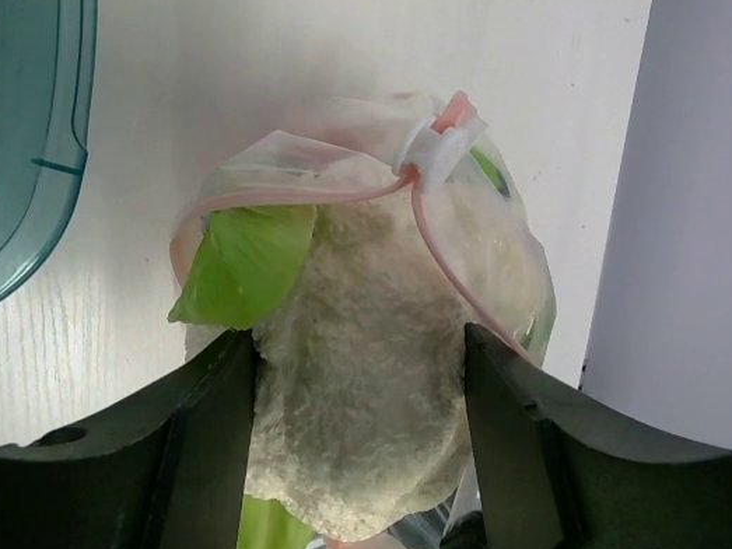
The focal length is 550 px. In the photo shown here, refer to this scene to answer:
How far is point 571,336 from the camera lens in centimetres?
69.1

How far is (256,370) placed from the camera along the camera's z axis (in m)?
0.136

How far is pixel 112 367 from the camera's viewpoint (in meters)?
0.341

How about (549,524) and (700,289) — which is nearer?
(549,524)

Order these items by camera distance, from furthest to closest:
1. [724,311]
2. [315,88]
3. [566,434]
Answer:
[724,311]
[315,88]
[566,434]

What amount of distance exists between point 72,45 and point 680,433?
78.9 cm

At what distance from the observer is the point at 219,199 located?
0.144m

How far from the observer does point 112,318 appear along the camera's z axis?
335mm

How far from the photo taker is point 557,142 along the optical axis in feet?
1.907

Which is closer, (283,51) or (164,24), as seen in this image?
(164,24)

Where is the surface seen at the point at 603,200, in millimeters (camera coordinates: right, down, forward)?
(294, -91, 667)

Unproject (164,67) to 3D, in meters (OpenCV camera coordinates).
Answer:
(-0.119, -0.122, 0.321)

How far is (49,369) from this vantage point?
0.319 metres

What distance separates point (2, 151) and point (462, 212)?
22.7cm

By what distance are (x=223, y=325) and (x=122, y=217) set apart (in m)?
0.225

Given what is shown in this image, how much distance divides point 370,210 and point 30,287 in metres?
0.247

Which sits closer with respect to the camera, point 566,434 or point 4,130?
point 566,434

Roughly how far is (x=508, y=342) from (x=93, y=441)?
4.03 inches

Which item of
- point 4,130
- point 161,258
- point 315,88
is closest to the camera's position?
point 4,130

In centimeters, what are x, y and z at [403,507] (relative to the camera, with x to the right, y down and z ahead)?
(1.0, 6.2, 14.5)

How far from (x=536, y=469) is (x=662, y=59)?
786 millimetres

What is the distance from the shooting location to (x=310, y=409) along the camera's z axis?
13.5 cm

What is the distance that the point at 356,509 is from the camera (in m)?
0.138
